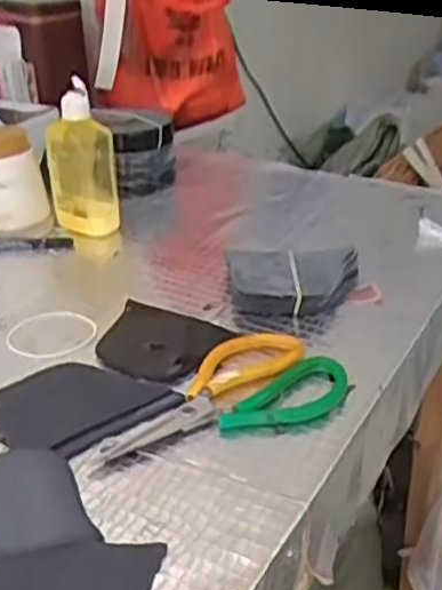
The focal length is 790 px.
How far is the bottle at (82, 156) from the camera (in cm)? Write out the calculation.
Endpoints: (73, 75), (89, 237)
True span ≈ 16.4 cm
Span in pixels = √((89 - 73)² + (237 - 75)²) = 163 px
Distance from the camera = focal length · true span / span in pixels = 790 · 16.4 / 163 = 79.5 cm
